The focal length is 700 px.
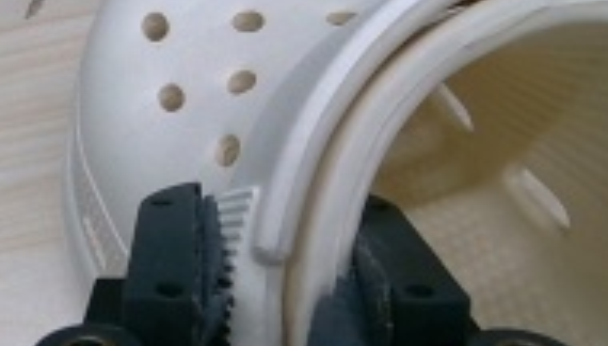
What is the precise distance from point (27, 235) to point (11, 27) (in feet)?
0.332

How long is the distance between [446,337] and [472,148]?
0.324ft

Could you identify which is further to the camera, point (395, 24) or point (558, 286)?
point (558, 286)

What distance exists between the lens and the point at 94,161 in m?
0.146

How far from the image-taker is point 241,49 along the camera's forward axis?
0.146 m

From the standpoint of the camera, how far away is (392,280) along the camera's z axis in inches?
3.09

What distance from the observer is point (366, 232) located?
0.294 ft

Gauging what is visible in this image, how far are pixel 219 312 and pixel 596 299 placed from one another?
9.2 centimetres

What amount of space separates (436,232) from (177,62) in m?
0.073

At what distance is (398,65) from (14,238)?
0.144 meters

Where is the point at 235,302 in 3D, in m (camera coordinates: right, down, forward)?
(-0.008, 0.015, 0.082)

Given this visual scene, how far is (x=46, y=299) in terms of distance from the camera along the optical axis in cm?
17.7

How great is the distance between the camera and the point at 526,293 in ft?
0.518

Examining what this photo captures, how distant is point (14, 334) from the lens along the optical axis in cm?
17.0

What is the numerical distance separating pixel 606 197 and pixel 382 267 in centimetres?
6.4

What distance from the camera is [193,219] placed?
3.59 inches

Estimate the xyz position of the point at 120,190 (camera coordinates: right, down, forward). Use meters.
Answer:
(-0.037, 0.003, 0.136)

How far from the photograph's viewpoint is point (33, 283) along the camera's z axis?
180 mm

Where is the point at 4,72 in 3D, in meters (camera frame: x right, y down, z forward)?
(-0.107, -0.036, 0.236)
